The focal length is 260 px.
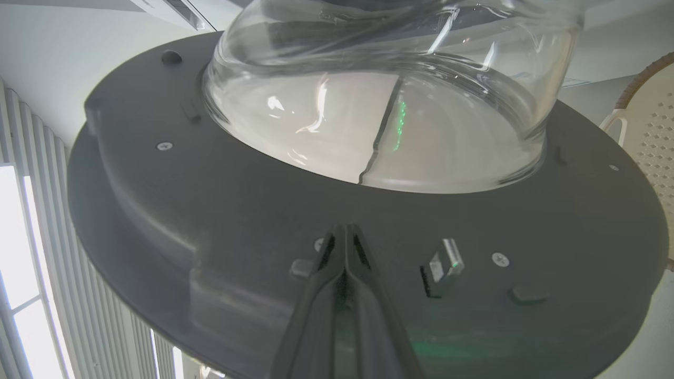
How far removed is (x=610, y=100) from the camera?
18.68 inches

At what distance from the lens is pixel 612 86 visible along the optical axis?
0.466 metres
